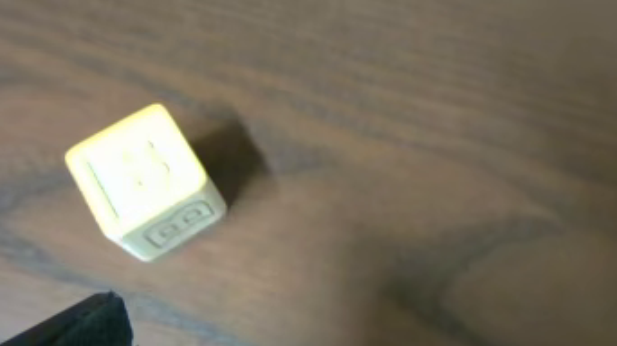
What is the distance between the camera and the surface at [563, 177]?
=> 192 millimetres.
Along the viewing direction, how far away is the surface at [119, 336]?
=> 104 millimetres.
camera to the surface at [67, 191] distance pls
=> 204 millimetres.
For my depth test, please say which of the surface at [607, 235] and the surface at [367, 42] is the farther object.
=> The surface at [367, 42].
